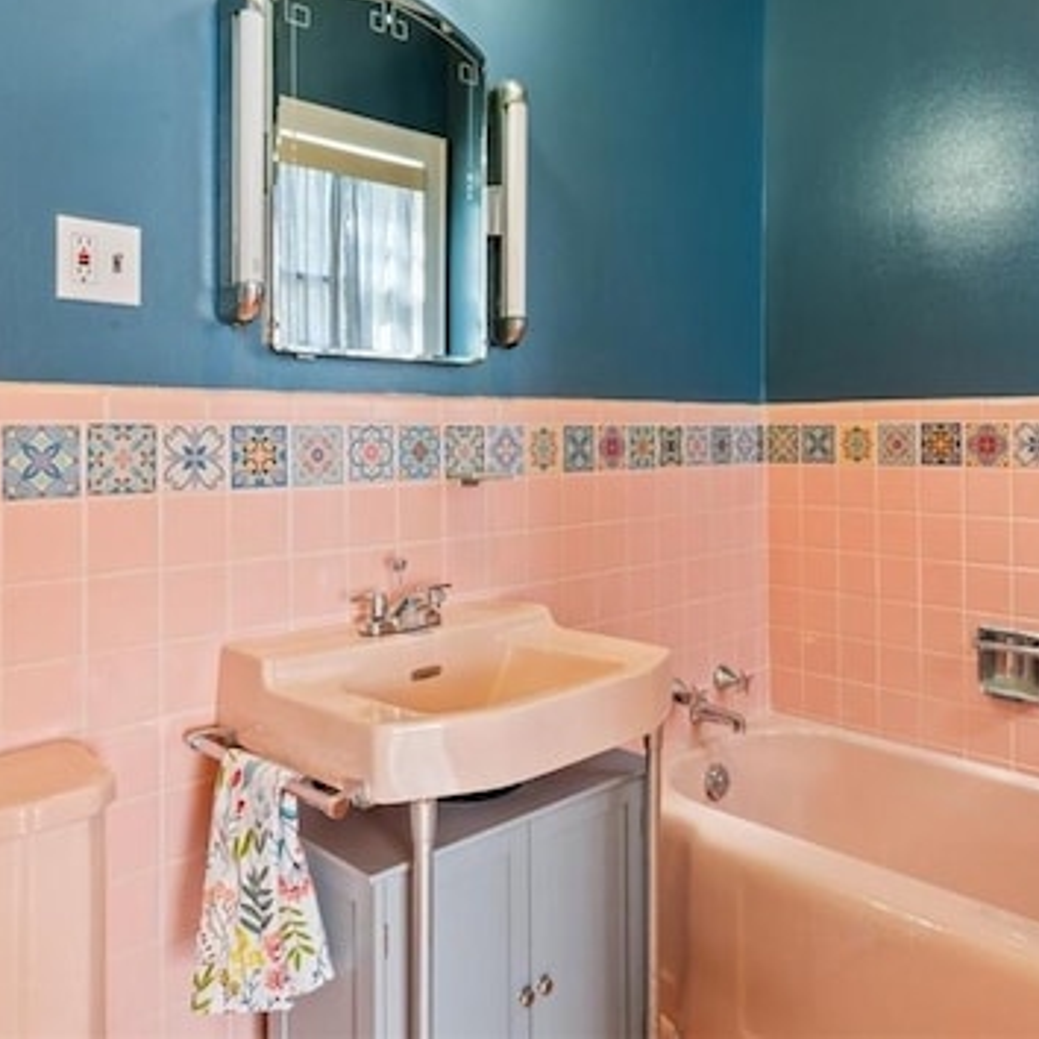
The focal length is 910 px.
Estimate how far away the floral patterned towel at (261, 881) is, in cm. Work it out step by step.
Edge pixels: (275, 763), (260, 1013)
Physical size ~ 30.4 cm
Size in the image = sqrt((275 - 260)**2 + (1013 - 763)**2) = 250 px
Depth = focal length * physical size / size in the image = 910 * 30.4 / 250 = 110.7 cm
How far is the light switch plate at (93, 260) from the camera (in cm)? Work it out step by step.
Edge pixels: (97, 219), (97, 304)
Physical size ~ 11.0 cm
Size in the image = 304 - 219 = 85 px
Depth = focal length * physical size / size in the image = 910 * 11.0 / 85 = 117.8 cm
